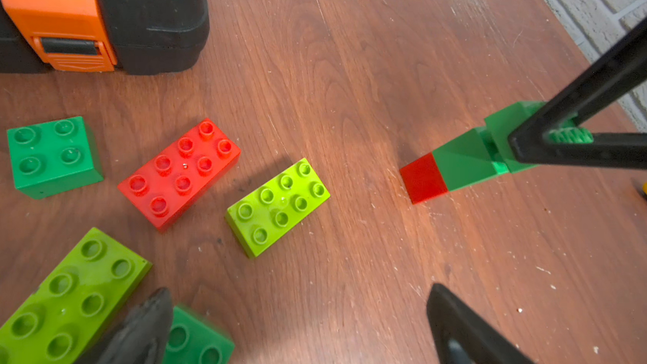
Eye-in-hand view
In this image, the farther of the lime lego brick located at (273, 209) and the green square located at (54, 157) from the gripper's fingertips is the green square.
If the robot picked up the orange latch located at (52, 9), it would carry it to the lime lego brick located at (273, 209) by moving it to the right in the frame.
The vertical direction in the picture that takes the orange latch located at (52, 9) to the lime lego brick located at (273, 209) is down.
